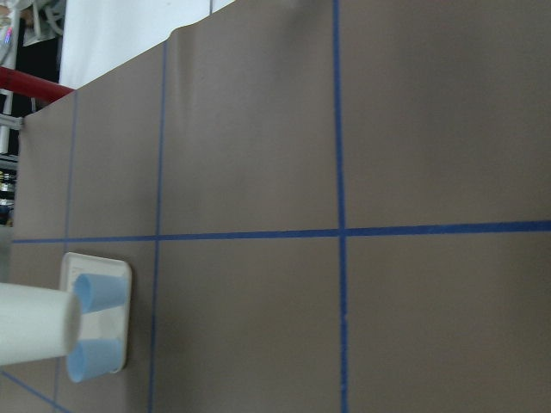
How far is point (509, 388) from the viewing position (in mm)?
367

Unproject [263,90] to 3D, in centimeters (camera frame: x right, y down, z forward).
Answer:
(-1.9, -17.6, 61.1)

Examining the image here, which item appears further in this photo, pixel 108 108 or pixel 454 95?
pixel 108 108

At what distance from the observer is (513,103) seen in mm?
390

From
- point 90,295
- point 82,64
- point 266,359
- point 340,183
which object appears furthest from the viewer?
point 82,64

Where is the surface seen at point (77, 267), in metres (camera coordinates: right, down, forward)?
(-0.469, 0.146, 0.940)

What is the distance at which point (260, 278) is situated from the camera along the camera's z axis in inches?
22.73

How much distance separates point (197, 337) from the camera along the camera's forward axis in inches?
25.60

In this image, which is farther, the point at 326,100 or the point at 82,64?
the point at 82,64

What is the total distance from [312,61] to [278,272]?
29.9 centimetres

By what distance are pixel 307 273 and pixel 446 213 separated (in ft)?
0.63

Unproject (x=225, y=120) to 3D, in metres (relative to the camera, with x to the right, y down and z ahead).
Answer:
(-0.085, -0.140, 0.662)

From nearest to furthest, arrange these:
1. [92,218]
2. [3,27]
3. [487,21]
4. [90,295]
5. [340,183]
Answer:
[487,21]
[340,183]
[90,295]
[92,218]
[3,27]

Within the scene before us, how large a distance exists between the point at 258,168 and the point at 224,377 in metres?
0.32

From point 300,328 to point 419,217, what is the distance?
213mm

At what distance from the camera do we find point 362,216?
19.01 inches

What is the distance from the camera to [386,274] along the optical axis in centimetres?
45.5

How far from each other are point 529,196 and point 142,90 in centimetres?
73.8

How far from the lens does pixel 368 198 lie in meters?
0.48

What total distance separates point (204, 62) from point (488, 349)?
0.61 m

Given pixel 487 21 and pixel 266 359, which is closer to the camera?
pixel 487 21

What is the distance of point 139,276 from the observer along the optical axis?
77.7cm

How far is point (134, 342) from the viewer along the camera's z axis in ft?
2.51
